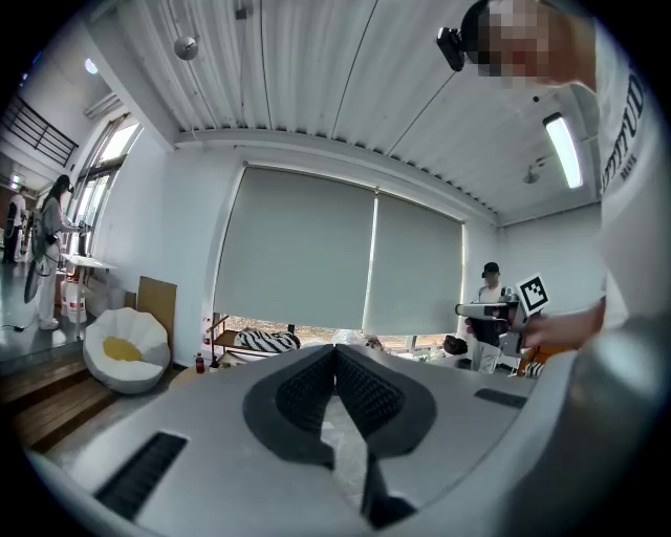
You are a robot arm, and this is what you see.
Give the depth of pixel x=467, y=340 relative to the camera. Report lengths in meters. Number only.
1.91
Would you say pixel x=202, y=272 lies more than 1.9 metres from where the camera is? Reply YES or NO.
NO.
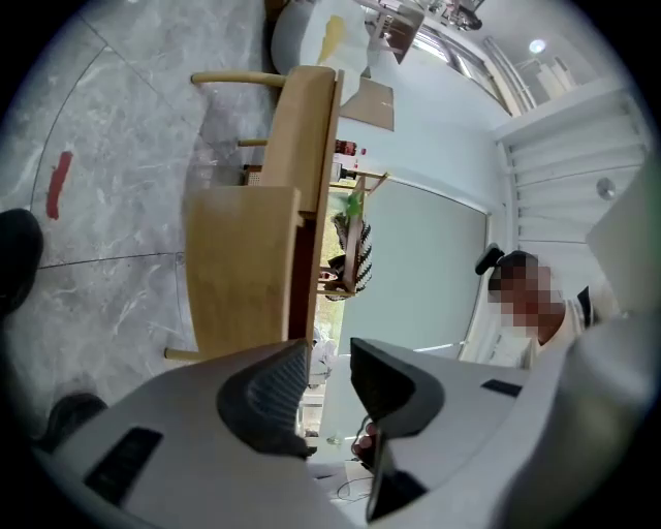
Give the depth of pixel x=403, y=327 relative to the camera. Report lengths in meters. Number only.
1.47
Would you say pixel x=364, y=188 lies more than 0.6 metres from where the camera is? Reply YES or NO.
YES.
